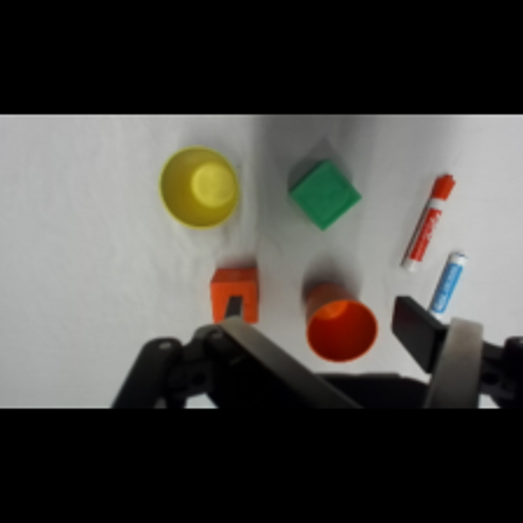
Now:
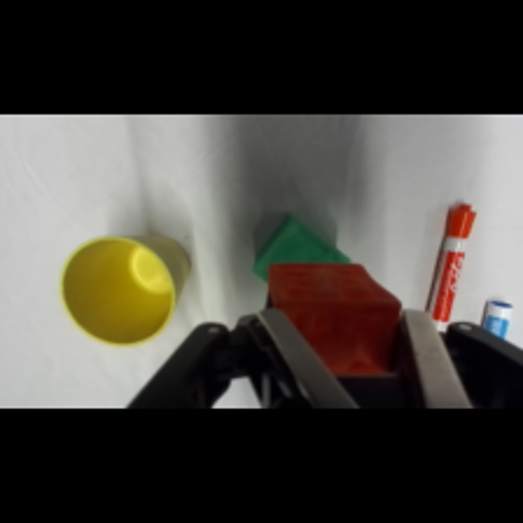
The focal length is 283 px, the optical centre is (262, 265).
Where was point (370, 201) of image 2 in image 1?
[380, 161]
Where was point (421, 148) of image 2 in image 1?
[425, 125]
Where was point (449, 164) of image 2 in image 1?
[443, 142]
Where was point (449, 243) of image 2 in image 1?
[432, 202]
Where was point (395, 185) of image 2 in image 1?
[401, 151]
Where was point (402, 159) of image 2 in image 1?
[410, 132]
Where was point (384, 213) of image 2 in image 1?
[389, 172]
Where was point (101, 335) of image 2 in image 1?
[181, 219]
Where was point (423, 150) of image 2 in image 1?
[427, 128]
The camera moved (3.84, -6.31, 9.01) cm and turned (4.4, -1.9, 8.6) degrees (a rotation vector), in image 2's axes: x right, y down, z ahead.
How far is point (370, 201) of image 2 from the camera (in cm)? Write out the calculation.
In image 1: (380, 161)
Lens distortion: small
With the camera's turn undone = (380, 161) rotated by (-4.4, 1.9, -8.6) degrees = (373, 167)
Parallax in y = 167 − 201 = -34 px
Pixels from centre = 167 − 265 = -98 px
Depth = (focal length × move down − pixels from centre × move ahead) ÷ parallax = (283 × (-6.31) − (-98) × 9.01) ÷ (-34) = (-1785.73 − (-882.98)) ÷ (-34) = -902.75 ÷ (-34) = 26.6 cm
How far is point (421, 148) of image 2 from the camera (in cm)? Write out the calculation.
In image 1: (425, 125)
Lens distortion: small
With the camera's turn undone = (425, 125) rotated by (-4.4, 1.9, -8.6) degrees = (410, 126)
Parallax in y = 126 − 148 = -22 px
Pixels from centre = 126 − 265 = -139 px
Depth = (focal length × move down − pixels from centre × move ahead) ÷ parallax = (283 × (-6.31) − (-139) × 9.01) ÷ (-22) = (-1785.73 − (-1252.39)) ÷ (-22) = -533.34 ÷ (-22) = 24.2 cm
